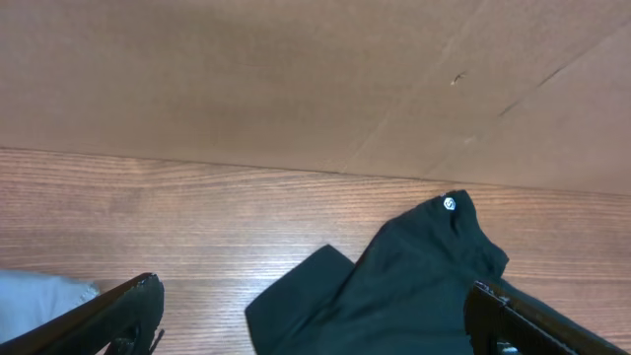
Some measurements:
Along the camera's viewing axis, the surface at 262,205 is 18.2 inches out.
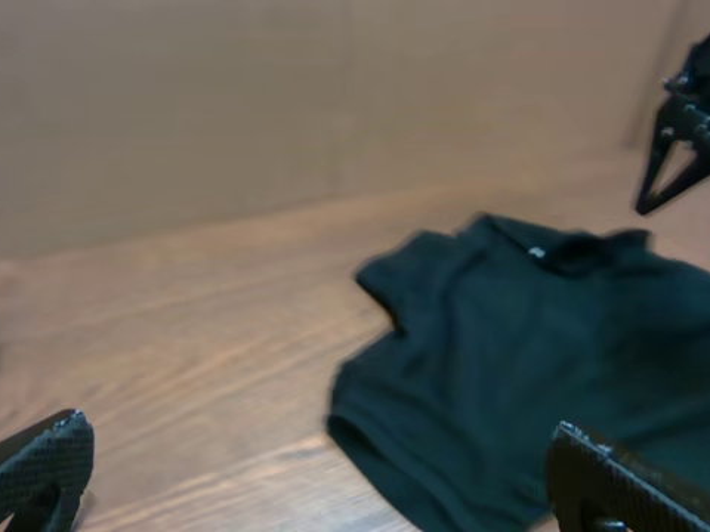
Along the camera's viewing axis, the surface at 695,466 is 14.7 inches out.
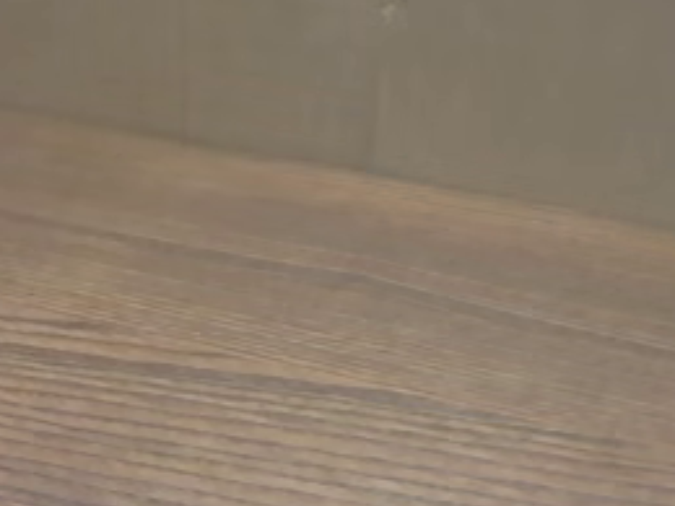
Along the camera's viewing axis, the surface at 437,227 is 22.9 inches out.
